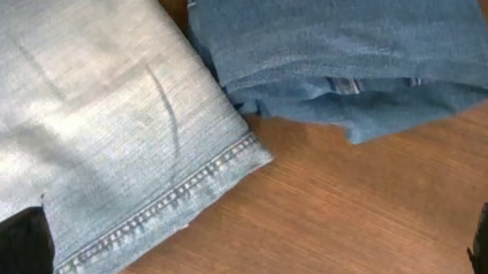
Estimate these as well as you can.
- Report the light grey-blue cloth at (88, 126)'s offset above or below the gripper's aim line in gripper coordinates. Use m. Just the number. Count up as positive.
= -0.073
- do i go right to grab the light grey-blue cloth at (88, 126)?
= No.
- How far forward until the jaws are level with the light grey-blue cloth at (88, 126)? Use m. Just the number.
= 0.154
